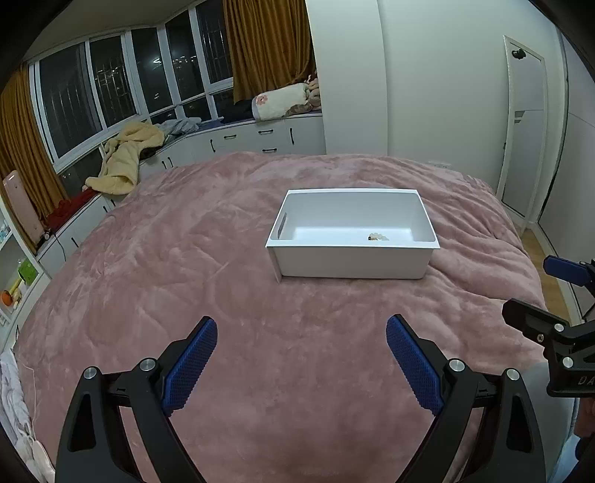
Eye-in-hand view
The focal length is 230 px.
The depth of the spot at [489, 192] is 52.1 cm.
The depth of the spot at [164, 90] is 188.8 cm.
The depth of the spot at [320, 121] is 146.0 cm.
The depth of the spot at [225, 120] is 175.7 cm.
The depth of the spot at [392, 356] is 30.0 cm.
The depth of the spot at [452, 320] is 31.2 cm.
